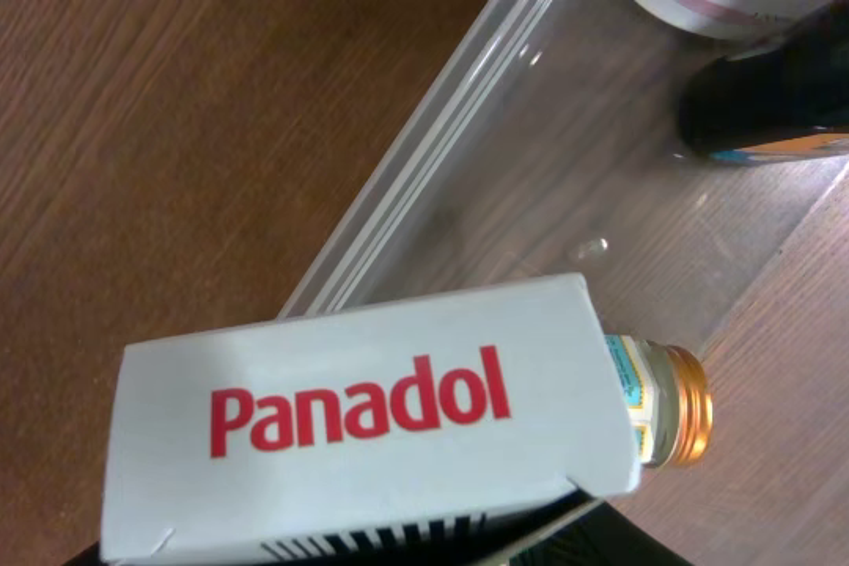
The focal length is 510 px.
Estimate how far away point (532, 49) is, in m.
0.182
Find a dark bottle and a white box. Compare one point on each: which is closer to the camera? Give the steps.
Dark bottle: at (780, 104), depth ≈ 12.7 cm
White box: at (236, 494), depth ≈ 6.1 cm
Compare the depths: 6.1 < 12.7
Closer: white box
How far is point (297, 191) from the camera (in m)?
0.195
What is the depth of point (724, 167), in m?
0.181
